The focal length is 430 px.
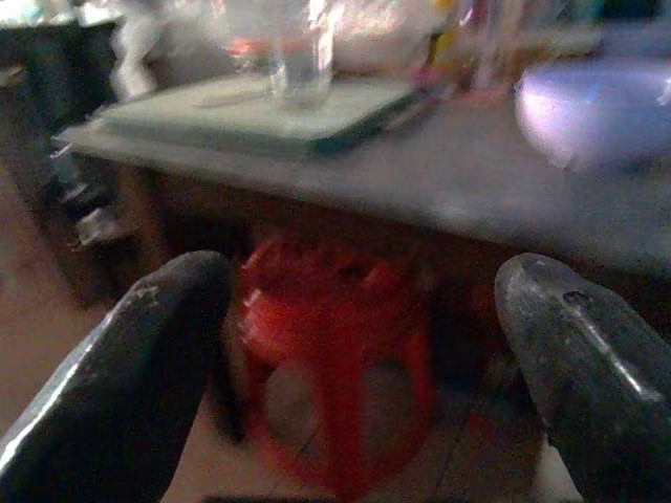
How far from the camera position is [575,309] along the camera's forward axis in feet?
0.232

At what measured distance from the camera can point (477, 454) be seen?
2.876ft

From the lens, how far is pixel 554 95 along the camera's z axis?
345 mm

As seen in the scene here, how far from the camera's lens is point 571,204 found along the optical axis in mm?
319

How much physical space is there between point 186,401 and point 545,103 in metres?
0.368

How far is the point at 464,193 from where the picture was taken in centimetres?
34.7

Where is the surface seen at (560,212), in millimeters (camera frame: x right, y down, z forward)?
(164, -29, 314)

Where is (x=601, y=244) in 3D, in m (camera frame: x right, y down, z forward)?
(0.185, -0.005, 0.298)

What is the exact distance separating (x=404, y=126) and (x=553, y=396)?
18.77 inches

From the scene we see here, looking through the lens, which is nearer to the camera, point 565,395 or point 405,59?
point 565,395

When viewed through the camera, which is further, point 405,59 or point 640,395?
point 405,59

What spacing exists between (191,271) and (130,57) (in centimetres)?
94.5

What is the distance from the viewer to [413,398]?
3.210 feet

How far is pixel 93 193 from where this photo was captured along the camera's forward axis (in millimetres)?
953

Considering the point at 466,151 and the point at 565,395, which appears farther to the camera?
the point at 466,151

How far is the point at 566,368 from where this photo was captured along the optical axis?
72 millimetres

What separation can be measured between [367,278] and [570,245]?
0.380 meters
